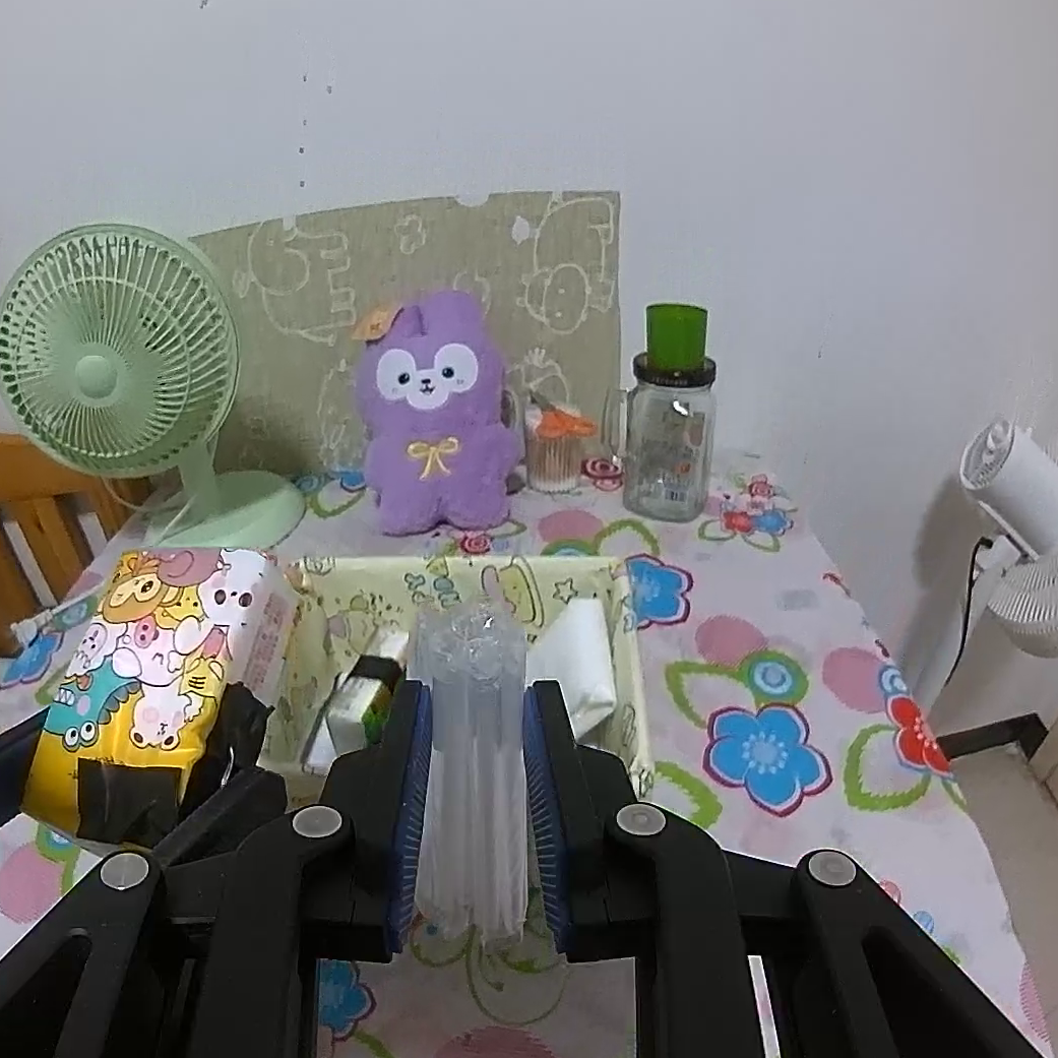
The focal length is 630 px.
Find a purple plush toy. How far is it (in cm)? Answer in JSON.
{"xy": [434, 415], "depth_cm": 52.2}
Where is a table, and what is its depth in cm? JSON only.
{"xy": [784, 660], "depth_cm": 38.5}
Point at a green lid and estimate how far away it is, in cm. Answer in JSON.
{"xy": [677, 338], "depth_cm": 46.1}
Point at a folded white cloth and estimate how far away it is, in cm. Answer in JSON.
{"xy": [585, 654], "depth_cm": 29.2}
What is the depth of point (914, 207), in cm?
47.4
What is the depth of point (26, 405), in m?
0.405
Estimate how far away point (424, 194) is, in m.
0.521
